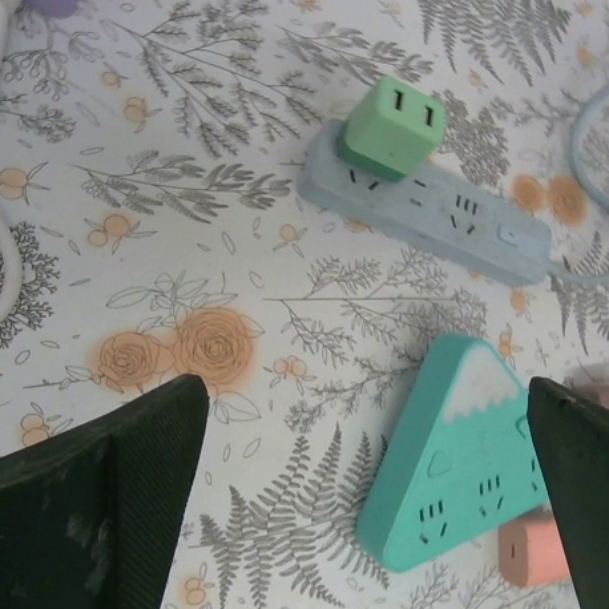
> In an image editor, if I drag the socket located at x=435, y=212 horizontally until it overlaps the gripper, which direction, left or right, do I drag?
Left
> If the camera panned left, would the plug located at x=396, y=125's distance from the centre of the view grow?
Yes
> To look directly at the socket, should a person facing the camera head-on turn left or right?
Left
